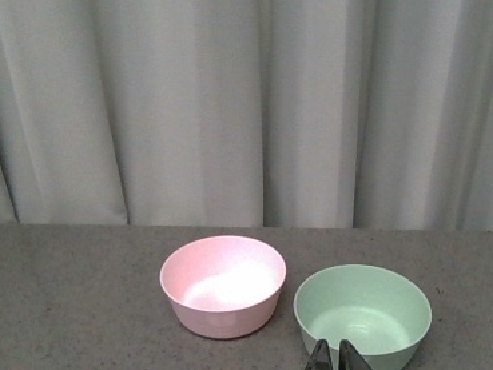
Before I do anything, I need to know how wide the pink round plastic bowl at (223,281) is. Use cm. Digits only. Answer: 11.4
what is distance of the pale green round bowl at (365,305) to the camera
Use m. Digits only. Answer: 0.516
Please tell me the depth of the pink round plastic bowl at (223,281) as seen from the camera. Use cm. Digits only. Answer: 56.1
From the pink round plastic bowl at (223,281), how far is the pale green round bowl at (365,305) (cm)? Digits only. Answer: 14.9
